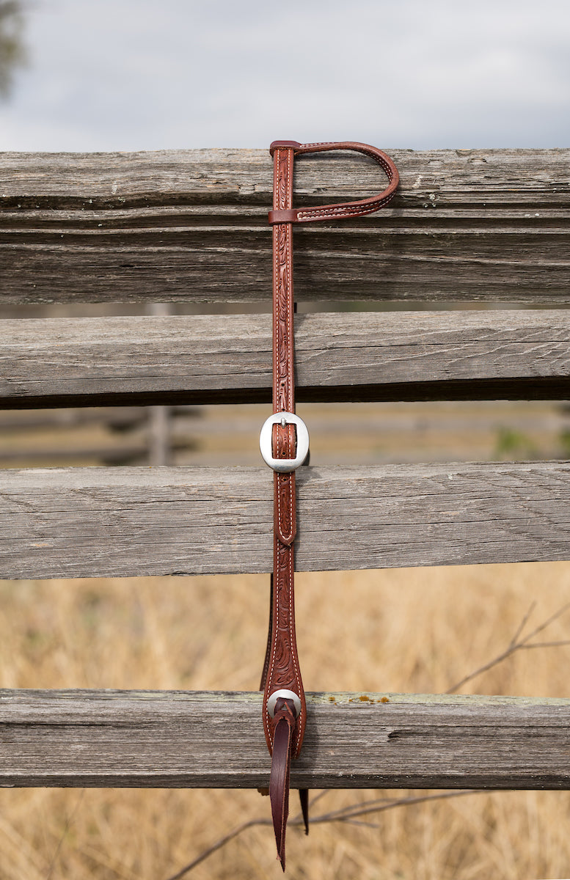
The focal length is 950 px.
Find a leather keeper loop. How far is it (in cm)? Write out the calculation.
Pixel: (343, 205)
Endpoints: (269, 211), (397, 173)
Apparent span = √((397 − 269)² + (211 − 173)²) = 134 px
Actual span ≈ 11.6 cm
Distance from the camera = focal length × actual span ÷ apparent span = 950 × 11.6 ÷ 134 = 82.2 cm
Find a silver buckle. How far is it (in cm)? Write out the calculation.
Pixel: (268, 441)
Endpoints: (284, 412), (284, 472)
Apparent span = 472 − 412 = 60 px
Actual span ≈ 5.1 cm
Distance from the camera = focal length × actual span ÷ apparent span = 950 × 5.1 ÷ 60 = 80.8 cm
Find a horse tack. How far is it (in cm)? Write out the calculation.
Pixel: (286, 463)
Endpoints: (281, 859), (307, 146)
Apparent span = √((307 − 281)² + (859 − 146)²) = 713 px
Actual span ≈ 61.4 cm
Distance from the camera = focal length × actual span ÷ apparent span = 950 × 61.4 ÷ 713 = 81.8 cm
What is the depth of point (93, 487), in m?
0.857
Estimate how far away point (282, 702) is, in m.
0.820
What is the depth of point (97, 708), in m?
0.866
